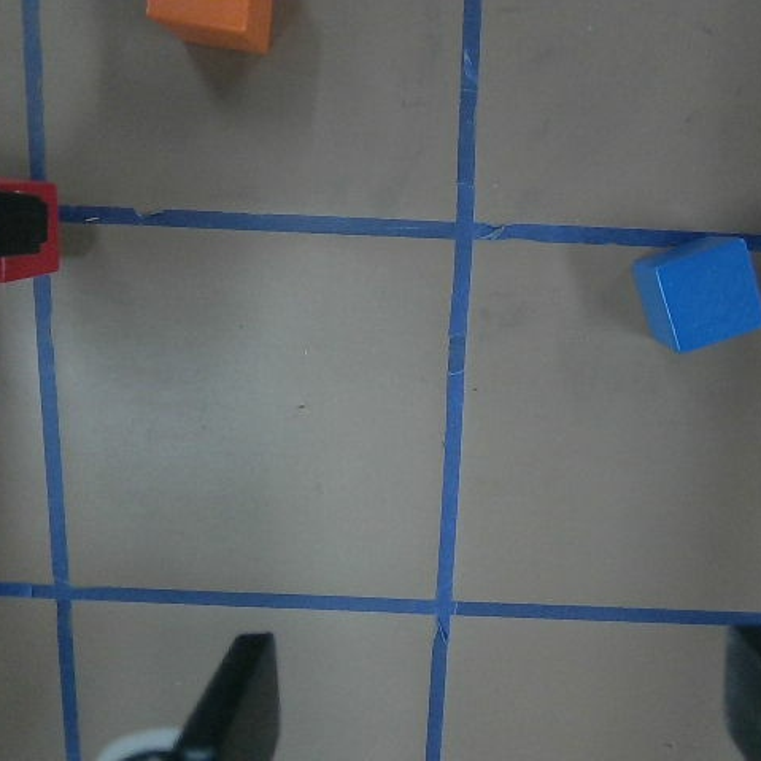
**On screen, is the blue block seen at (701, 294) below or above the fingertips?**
In the camera image, the blue block seen at (701, 294) is above the fingertips.

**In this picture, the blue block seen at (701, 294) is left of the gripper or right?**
The blue block seen at (701, 294)? right.

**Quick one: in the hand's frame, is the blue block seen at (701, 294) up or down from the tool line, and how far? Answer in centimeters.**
Move 7.7 centimeters up.

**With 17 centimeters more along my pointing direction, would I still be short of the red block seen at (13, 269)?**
yep

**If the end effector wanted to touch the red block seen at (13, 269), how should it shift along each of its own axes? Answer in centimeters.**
The gripper should go 22.2 centimeters left, 8.9 centimeters up and 21.1 centimeters forward.

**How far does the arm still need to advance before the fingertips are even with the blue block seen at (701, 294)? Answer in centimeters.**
23.6 centimeters or so.

